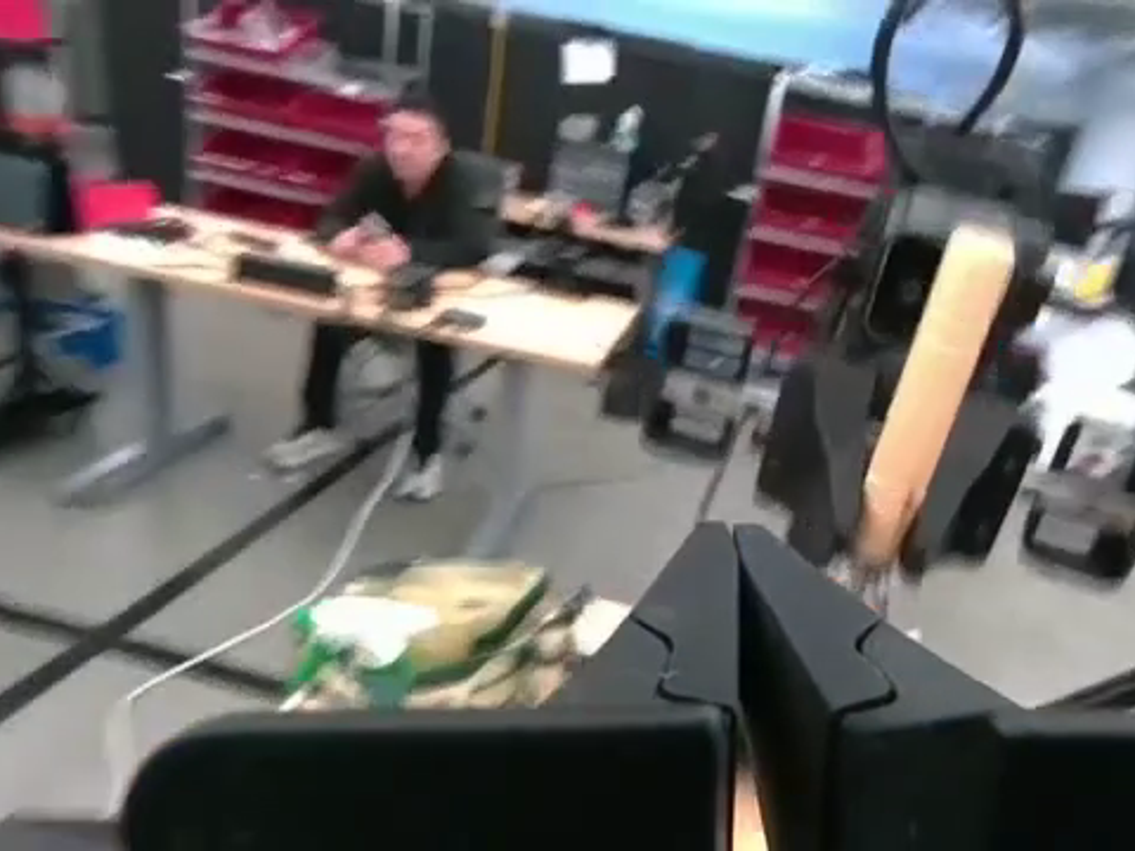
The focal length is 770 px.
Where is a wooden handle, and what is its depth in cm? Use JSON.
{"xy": [975, 270], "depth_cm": 19.4}
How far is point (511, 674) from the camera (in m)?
0.572
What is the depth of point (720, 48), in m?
4.544
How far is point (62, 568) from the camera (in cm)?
201.1
